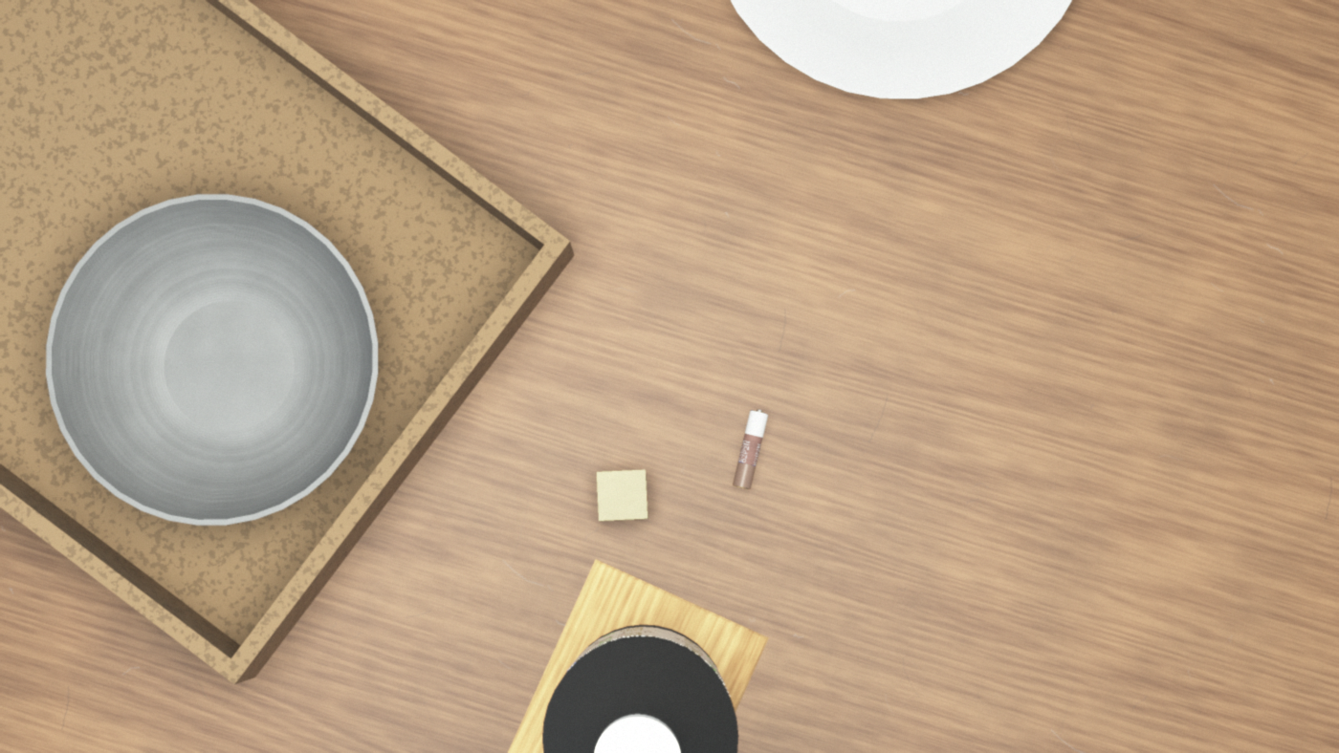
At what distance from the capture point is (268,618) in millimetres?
1474

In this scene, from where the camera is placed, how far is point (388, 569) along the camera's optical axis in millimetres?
1551

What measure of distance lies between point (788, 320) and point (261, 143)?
0.317 m

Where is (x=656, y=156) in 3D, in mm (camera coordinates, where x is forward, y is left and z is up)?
(1565, 7, 126)

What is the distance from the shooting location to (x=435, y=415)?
4.859ft

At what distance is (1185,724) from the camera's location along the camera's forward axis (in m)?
1.546

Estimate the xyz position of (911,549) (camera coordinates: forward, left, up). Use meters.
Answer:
(1.552, -0.138, -0.098)

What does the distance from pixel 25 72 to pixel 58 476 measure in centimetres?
23.2

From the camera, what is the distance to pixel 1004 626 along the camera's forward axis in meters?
1.549

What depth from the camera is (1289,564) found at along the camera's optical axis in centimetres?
155.2

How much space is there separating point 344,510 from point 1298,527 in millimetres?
538

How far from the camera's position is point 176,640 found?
1.548m

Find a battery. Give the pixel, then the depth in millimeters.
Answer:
(750, 449), 1545 millimeters

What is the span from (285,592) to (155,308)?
19.1 centimetres

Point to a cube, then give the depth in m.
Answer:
(622,495), 1.526 m

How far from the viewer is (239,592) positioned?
1.547 meters

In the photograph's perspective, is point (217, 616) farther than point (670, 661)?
Yes

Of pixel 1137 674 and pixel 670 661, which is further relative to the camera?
pixel 1137 674
